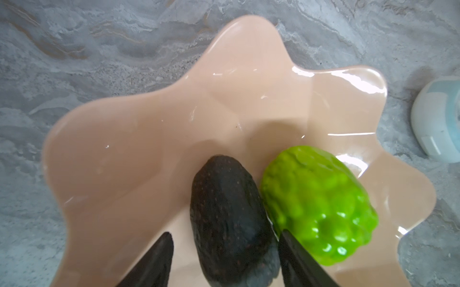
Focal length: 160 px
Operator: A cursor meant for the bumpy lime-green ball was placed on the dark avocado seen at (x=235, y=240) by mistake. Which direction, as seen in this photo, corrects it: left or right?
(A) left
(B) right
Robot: (B) right
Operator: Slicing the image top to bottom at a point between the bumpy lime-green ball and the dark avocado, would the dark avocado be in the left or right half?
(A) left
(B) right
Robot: (A) left
